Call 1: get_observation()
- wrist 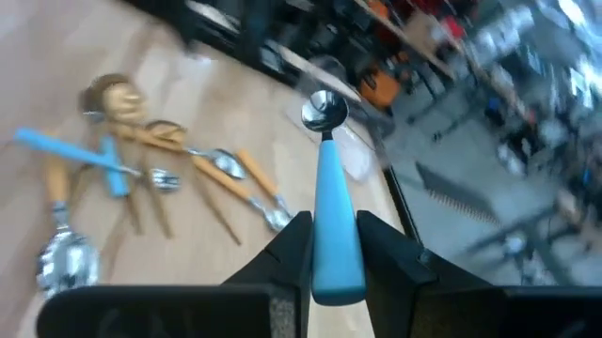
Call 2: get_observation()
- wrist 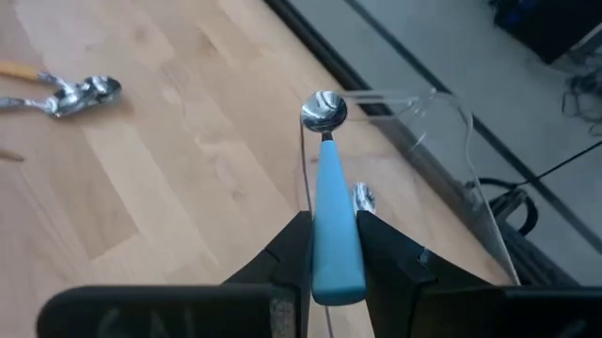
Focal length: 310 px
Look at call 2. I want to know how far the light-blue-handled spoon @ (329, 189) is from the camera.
I'd say 11.3cm.
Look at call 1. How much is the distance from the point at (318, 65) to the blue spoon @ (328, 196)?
57.6cm
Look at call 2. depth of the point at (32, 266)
About 26.9cm from the camera.
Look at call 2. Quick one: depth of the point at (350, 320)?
Somewhere near 29.0cm.
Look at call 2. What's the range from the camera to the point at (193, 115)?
Roughly 36.5cm from the viewpoint.
